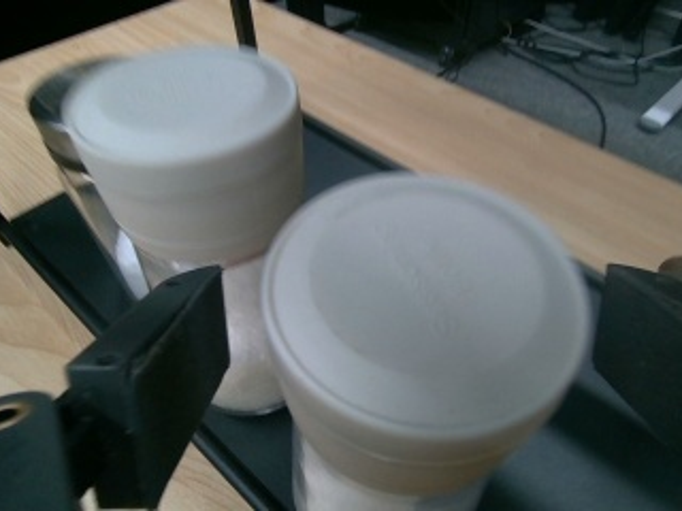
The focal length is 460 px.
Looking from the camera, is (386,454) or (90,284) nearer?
(386,454)

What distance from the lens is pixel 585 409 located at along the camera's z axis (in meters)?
0.194

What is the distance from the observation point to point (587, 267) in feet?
0.801

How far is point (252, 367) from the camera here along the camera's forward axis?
0.544 feet

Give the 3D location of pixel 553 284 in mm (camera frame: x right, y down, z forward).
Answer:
(35, 5, 75)

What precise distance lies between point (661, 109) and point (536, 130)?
5.023 feet

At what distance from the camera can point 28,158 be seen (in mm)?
320

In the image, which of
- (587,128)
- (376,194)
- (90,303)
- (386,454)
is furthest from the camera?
(587,128)

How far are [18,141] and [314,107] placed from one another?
0.208 meters

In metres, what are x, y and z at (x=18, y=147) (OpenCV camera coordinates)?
(-0.220, -0.074, 0.328)

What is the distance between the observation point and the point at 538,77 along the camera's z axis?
1700 millimetres

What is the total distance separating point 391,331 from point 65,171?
15.5cm

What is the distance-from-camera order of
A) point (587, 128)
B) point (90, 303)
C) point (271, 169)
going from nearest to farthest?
1. point (271, 169)
2. point (90, 303)
3. point (587, 128)

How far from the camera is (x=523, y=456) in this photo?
0.183 metres

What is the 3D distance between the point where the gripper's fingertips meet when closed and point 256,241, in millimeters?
40

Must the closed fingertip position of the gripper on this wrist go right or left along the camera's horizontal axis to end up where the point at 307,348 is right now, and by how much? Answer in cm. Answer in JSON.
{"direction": "left", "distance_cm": 2.0}

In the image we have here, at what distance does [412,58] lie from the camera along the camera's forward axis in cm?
174.6

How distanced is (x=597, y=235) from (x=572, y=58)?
1.855m

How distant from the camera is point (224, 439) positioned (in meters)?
0.189

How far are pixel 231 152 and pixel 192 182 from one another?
0.011 metres

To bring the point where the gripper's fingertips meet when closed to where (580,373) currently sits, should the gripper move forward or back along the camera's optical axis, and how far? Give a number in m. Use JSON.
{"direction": "forward", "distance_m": 0.094}

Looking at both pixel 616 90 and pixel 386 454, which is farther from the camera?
pixel 616 90

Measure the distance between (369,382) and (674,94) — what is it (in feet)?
6.488

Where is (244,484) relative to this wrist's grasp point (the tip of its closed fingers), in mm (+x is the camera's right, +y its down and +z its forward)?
(-51, 79, 63)

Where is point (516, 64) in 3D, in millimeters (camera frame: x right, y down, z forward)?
(685, -742, 1760)

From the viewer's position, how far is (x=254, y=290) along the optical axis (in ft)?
0.466
